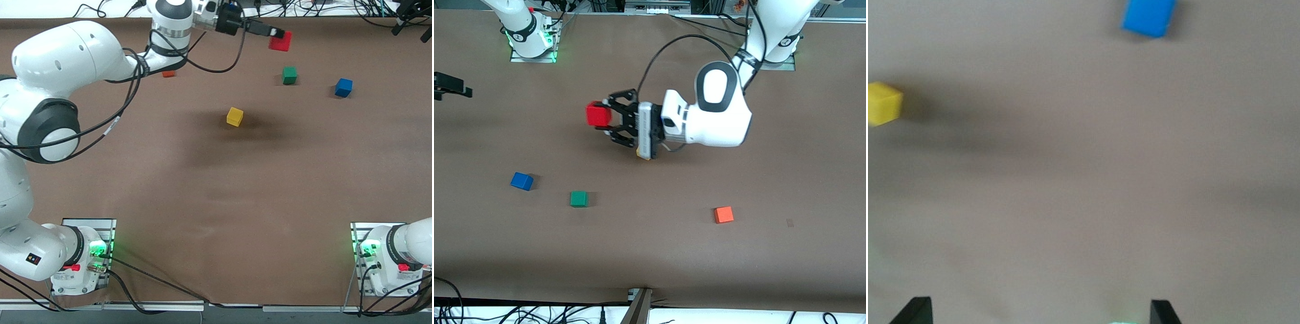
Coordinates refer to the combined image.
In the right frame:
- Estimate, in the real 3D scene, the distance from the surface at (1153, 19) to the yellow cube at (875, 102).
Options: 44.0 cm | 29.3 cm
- 44.0 cm
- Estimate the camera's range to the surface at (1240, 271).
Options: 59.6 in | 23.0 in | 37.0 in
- 23.0 in
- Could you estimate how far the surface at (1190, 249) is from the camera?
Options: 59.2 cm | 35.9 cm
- 59.2 cm
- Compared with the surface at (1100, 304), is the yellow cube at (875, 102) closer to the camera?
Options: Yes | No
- Yes
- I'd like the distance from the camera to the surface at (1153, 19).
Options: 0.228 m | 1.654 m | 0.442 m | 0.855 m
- 0.442 m
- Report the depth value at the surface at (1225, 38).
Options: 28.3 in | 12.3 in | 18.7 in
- 18.7 in
